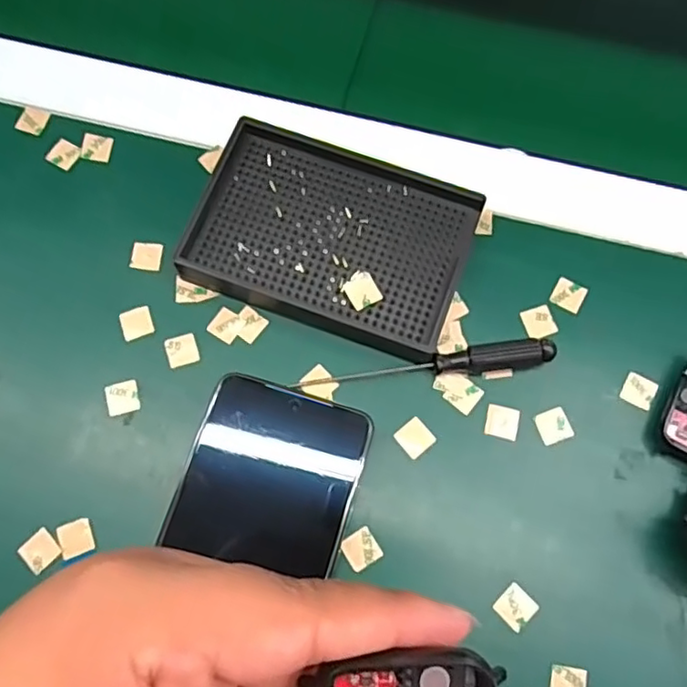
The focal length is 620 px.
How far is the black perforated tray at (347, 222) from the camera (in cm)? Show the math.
Edges: (202, 198), (457, 283)
Actual size across the line of sight ~ 14.0 cm
Size in the image = sqrt((457 - 202)**2 + (283 - 198)**2) = 269 px
Distance = focal length * actual size / size in the image = 620 * 14.0 / 269 = 32.3 cm
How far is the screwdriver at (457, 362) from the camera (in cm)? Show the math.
Edges: (291, 385), (557, 352)
Actual size across the line of sight ~ 13.2 cm
Size in the image = sqrt((557 - 291)**2 + (385 - 352)**2) = 268 px
Distance = focal length * actual size / size in the image = 620 * 13.2 / 268 = 30.5 cm
